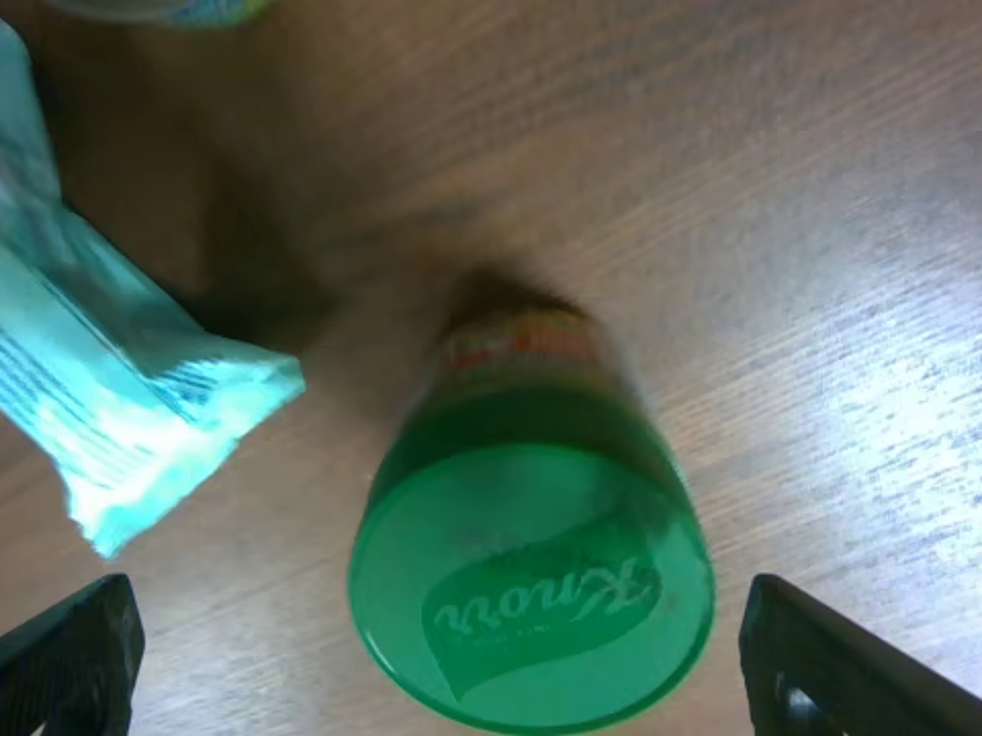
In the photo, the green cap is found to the right of the gripper.
